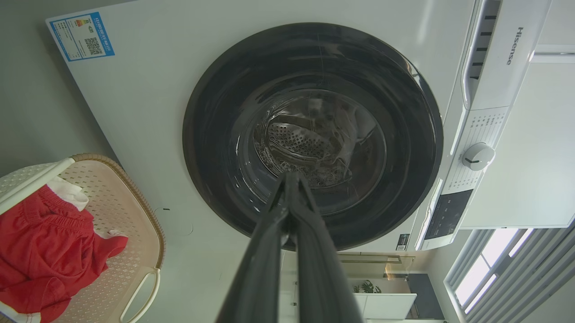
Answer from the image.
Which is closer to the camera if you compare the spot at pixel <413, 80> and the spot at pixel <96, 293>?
The spot at pixel <413, 80>.
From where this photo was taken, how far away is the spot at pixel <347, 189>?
491 mm.
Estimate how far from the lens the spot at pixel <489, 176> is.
492 mm.
